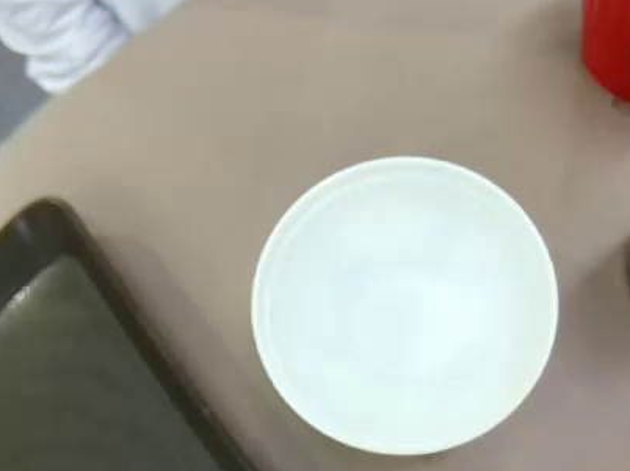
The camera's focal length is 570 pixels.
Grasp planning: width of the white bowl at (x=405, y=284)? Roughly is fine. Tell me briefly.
Looks like 109 mm.

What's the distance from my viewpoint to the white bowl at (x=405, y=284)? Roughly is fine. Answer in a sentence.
The depth is 204 mm.

